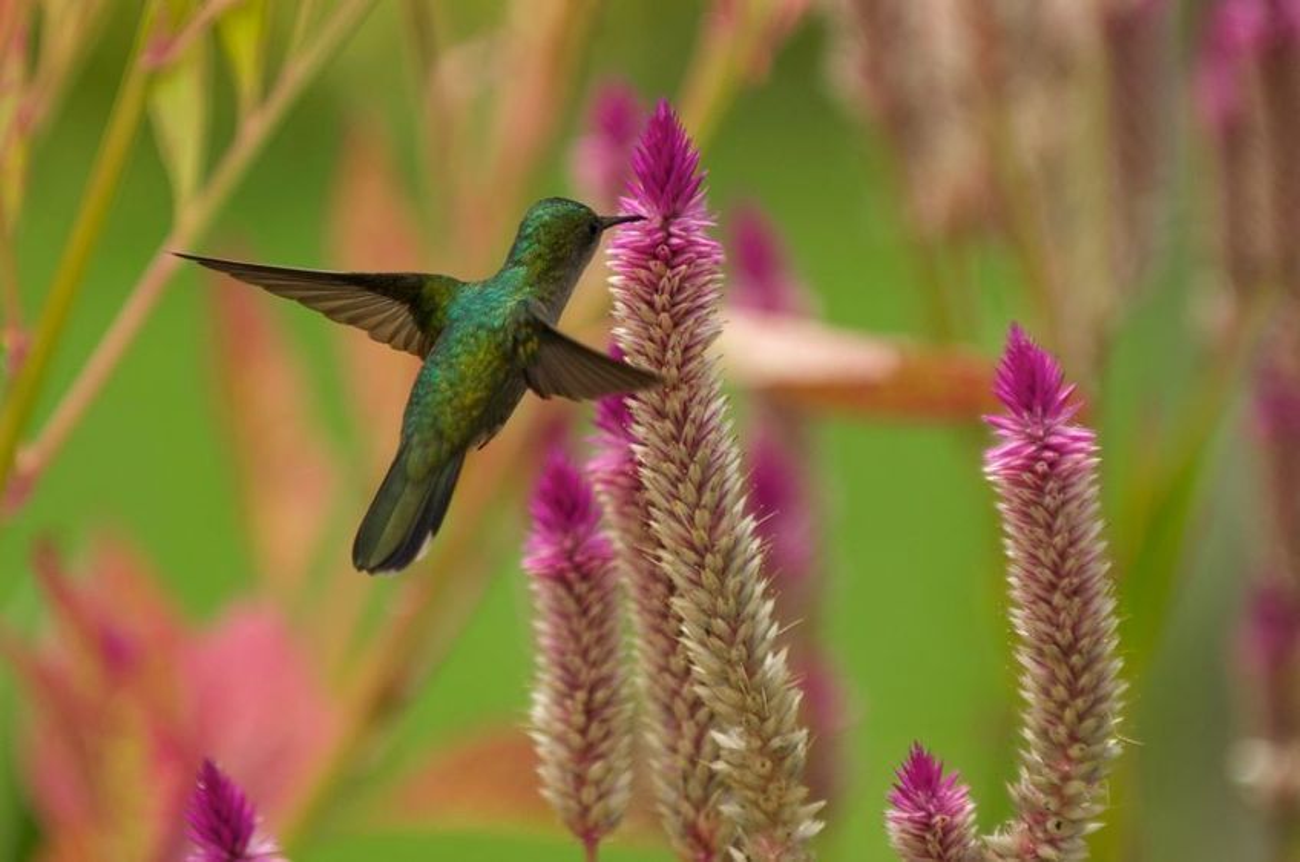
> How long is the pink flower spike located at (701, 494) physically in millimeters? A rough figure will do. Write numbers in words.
one hundred twenty-seven millimetres
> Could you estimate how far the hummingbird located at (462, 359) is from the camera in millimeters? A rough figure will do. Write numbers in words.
six hundred three millimetres
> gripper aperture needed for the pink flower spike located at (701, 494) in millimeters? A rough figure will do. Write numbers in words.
twenty-one millimetres
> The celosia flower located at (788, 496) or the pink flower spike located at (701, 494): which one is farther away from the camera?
the celosia flower
